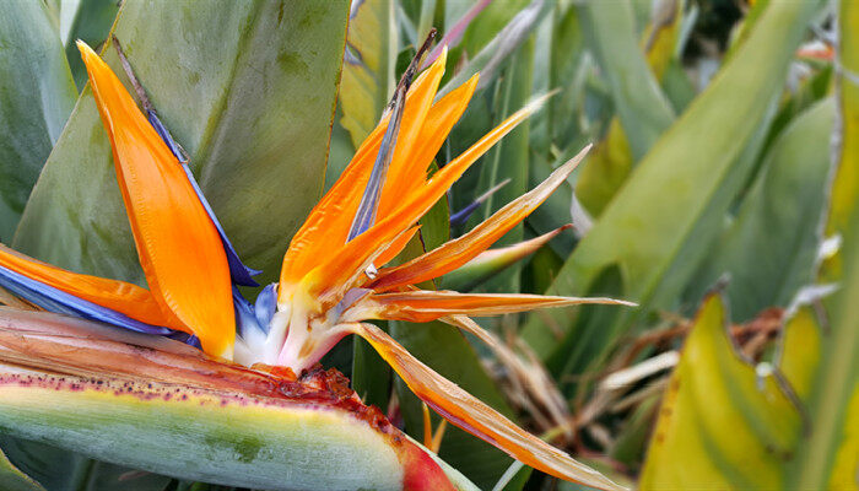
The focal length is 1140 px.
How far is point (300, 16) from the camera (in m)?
0.338
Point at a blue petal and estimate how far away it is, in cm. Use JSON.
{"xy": [228, 248], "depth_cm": 33.5}
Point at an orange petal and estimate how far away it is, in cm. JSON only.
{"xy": [166, 219], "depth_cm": 32.4}
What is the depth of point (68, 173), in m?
0.354
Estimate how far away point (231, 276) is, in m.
0.343
